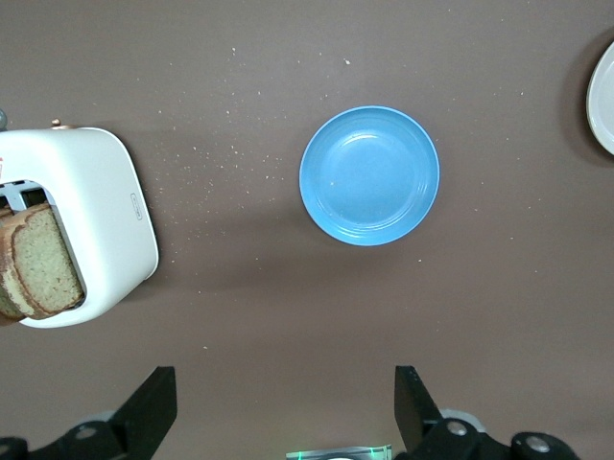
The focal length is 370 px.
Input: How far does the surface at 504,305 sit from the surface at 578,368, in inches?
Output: The distance is about 7.6 in.
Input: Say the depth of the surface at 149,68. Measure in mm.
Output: Approximately 502 mm.
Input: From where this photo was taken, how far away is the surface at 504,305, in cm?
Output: Estimated at 60.9 cm.
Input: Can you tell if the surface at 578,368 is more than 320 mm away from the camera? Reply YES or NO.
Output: YES.
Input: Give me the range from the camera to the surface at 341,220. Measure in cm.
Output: It's roughly 55.5 cm from the lens.
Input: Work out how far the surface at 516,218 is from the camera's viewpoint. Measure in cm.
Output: Roughly 56.9 cm from the viewpoint.
